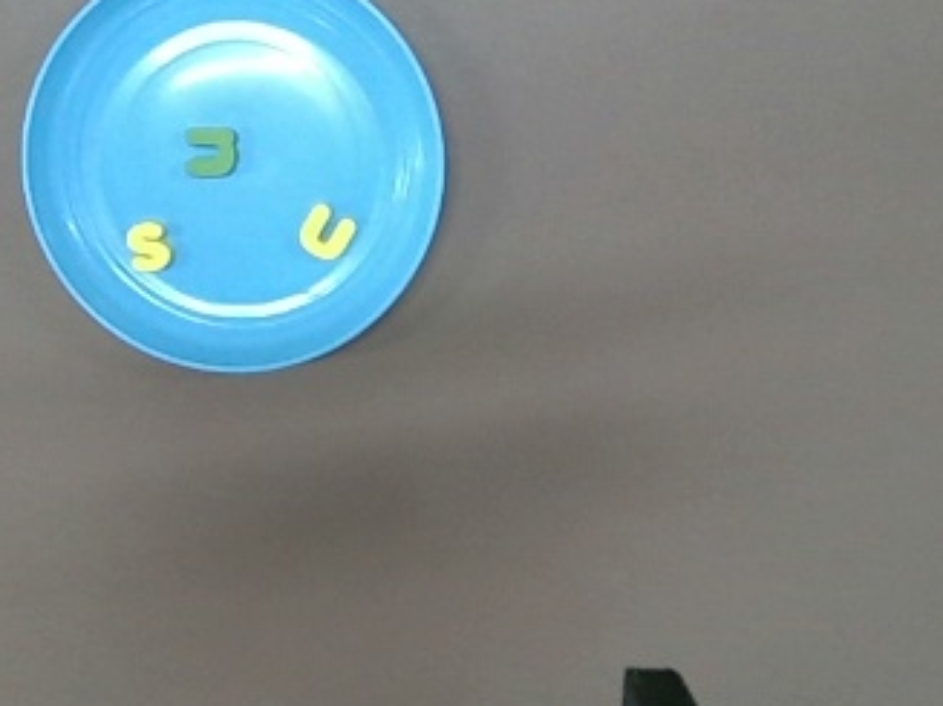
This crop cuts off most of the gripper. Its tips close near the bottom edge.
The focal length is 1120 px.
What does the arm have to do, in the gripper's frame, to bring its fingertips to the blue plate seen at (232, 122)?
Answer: Measured from the fingertips in the gripper frame, the blue plate seen at (232, 122) lies 5.5 cm left, 10.1 cm up and 38.4 cm forward.
